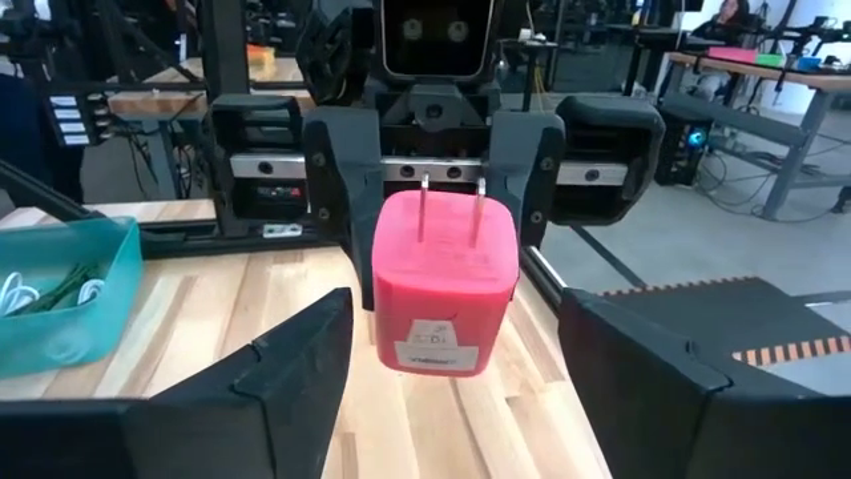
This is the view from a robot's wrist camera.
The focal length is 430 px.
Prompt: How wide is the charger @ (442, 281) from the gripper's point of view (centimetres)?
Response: 3.2

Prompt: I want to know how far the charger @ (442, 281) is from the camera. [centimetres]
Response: 9.5

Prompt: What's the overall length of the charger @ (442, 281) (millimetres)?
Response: 48

